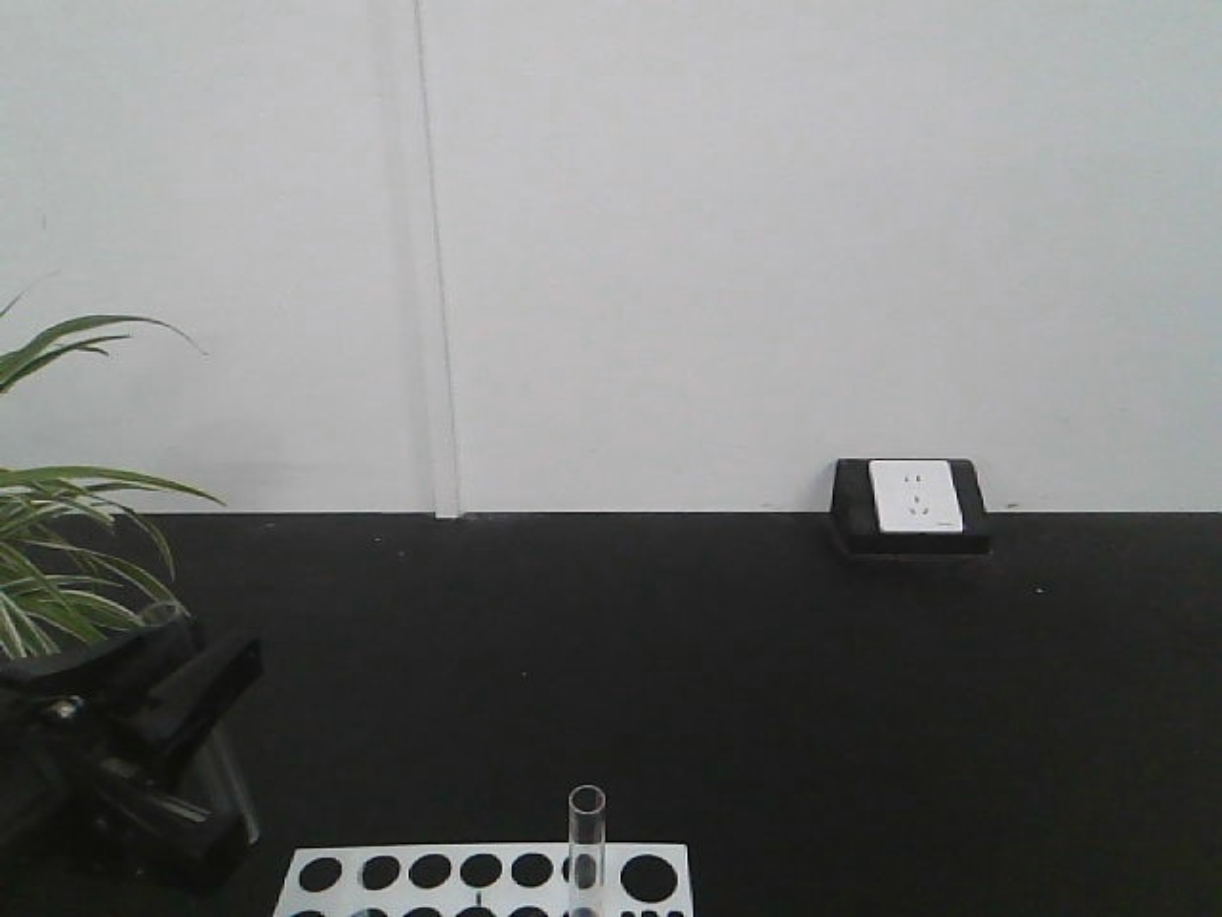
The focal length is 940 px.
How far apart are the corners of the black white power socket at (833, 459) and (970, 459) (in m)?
0.158
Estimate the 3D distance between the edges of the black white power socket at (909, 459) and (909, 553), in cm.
10.4
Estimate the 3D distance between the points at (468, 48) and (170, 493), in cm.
60.0
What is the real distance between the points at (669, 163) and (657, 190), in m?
0.027
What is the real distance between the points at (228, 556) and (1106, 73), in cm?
99.0
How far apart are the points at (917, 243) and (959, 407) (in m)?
0.190
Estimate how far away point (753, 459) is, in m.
1.039
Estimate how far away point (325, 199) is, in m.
0.932
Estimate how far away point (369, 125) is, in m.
0.899
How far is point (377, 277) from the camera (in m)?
0.956
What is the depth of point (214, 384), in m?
1.018
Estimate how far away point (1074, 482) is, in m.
1.057
